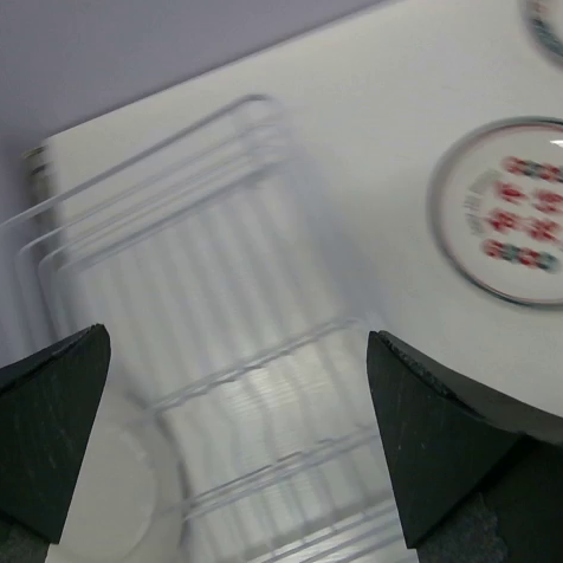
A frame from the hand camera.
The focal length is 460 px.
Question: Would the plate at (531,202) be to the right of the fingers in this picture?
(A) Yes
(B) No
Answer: (A) Yes

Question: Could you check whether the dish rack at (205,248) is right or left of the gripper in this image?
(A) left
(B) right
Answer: (A) left

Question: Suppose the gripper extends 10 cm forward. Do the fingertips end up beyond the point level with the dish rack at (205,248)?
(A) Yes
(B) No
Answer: (B) No

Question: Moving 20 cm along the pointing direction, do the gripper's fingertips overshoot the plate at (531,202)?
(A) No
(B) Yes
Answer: (A) No

